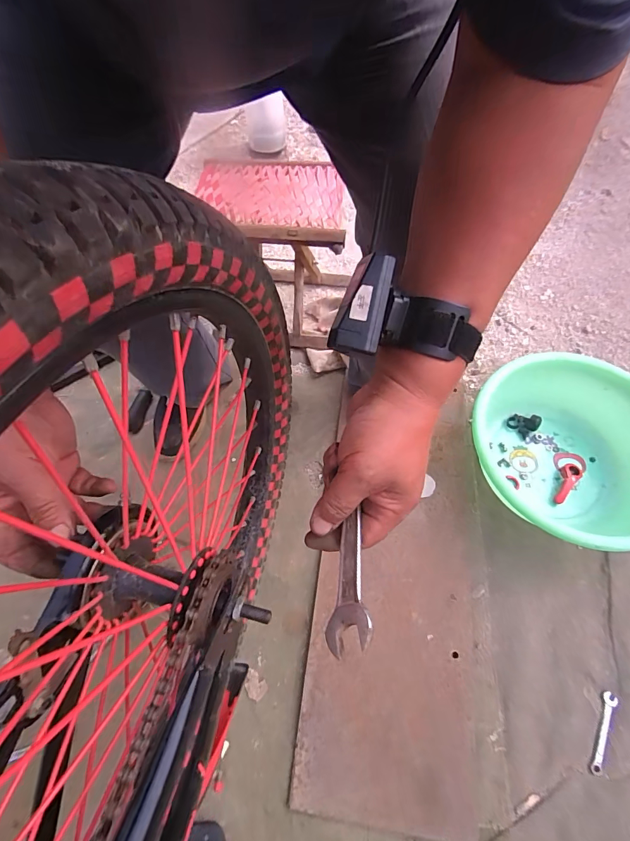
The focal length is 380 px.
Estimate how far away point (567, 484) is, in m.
0.704
